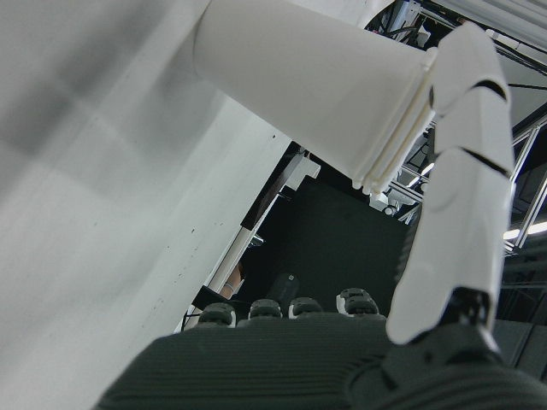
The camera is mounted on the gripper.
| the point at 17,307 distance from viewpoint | 17.7 cm |
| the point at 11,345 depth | 18.8 cm |
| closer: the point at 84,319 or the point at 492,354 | the point at 492,354 |
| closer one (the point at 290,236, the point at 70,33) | the point at 70,33 |
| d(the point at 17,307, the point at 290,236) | 53.8 cm |
